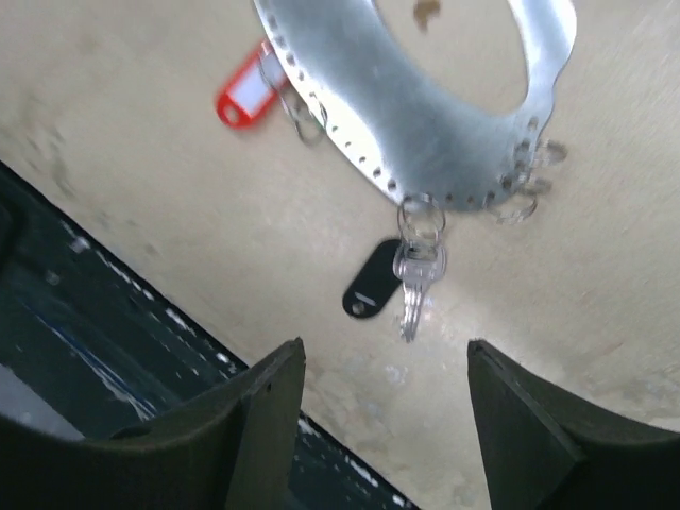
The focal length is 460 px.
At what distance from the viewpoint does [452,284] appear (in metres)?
0.220

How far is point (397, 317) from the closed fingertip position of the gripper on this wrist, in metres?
0.087

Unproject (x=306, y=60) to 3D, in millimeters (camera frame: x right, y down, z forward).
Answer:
(-16, -95, 228)

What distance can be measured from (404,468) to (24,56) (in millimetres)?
316

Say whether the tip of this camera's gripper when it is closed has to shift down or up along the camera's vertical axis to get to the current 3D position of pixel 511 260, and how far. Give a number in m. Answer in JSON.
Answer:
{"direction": "up", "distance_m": 0.025}

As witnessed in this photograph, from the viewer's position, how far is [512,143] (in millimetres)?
201

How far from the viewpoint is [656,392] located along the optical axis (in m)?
0.195

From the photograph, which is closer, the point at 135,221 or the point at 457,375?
the point at 457,375

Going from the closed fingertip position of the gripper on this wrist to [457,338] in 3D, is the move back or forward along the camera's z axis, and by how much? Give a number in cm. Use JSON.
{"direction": "forward", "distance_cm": 7.6}

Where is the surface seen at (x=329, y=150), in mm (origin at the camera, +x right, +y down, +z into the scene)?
(-4, -52, 231)

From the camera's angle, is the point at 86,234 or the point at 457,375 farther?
the point at 86,234

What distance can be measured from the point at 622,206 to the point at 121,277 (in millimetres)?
270

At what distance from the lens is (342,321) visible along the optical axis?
243mm

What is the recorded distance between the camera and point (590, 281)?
0.650 feet

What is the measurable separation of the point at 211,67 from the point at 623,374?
252mm

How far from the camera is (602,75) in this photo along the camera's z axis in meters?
0.185

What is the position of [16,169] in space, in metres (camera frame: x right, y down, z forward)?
(-0.194, -0.052, 0.301)

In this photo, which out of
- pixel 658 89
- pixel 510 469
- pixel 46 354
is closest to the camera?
pixel 510 469

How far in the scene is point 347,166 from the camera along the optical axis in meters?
0.229

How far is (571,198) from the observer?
19.6 centimetres

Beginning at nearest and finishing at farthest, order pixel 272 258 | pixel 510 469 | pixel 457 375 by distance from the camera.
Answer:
pixel 510 469, pixel 457 375, pixel 272 258

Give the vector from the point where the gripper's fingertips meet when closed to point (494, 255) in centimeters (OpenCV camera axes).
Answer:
(5.8, -2.8, 6.4)

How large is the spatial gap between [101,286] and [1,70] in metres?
0.138

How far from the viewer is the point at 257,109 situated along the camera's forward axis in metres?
0.235

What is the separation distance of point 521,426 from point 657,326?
0.152 m

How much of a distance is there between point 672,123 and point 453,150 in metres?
0.092

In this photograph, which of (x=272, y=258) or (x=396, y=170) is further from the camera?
(x=272, y=258)
